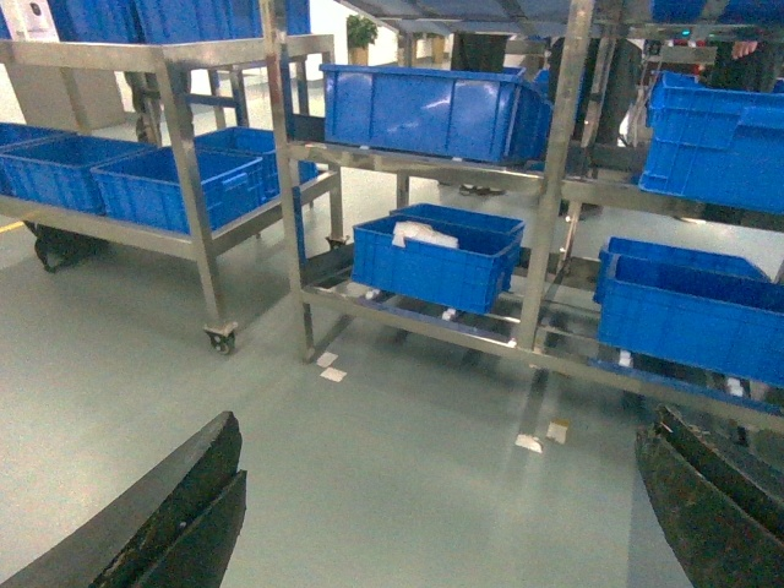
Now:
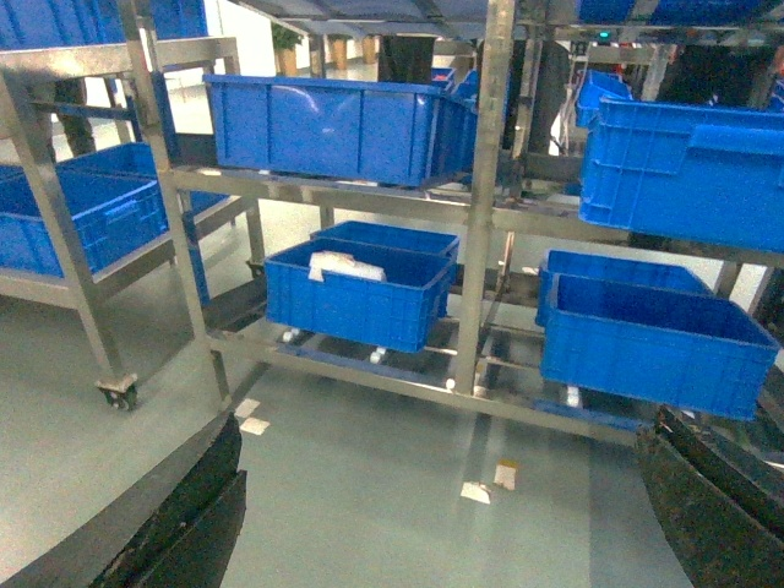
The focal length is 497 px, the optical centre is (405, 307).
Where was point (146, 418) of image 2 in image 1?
[241, 361]
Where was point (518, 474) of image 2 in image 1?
[569, 431]
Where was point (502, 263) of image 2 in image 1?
[564, 250]
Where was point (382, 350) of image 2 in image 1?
[453, 311]
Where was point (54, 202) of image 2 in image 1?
[190, 169]
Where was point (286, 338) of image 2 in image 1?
[368, 296]
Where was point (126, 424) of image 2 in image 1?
[225, 365]
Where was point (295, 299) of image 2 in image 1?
[379, 262]
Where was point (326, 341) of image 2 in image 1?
[404, 300]
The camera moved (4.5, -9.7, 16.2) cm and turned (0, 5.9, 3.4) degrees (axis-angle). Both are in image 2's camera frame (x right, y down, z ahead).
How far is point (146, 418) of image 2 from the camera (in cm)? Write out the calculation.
Match in image 1: (241, 361)
Lens distortion: small
With the camera's turn undone = (241, 361) rotated by (0, -5.9, -3.4) degrees = (186, 375)
Parallax in y = 375 - 418 = -43 px
Pixels from centre = 375 - 307 = 68 px
Depth = (focal length · move down - pixels from centre · move ahead) / parallax = (497 · (-9.7) - 68 · 16.2) / (-43) = (-4820.9 - 1101.6) / (-43) = -5922.5 / (-43) = 137.7 cm
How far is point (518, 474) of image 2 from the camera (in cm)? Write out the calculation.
Match in image 1: (569, 431)
Lens distortion: small
With the camera's turn undone = (569, 431) rotated by (0, -5.9, -3.4) degrees = (521, 419)
Parallax in y = 419 - 474 = -55 px
Pixels from centre = 419 - 307 = 112 px
Depth = (focal length · move down - pixels from centre · move ahead) / parallax = (497 · (-9.7) - 112 · 16.2) / (-55) = (-4820.9 - 1814.4) / (-55) = -6635.3 / (-55) = 120.6 cm
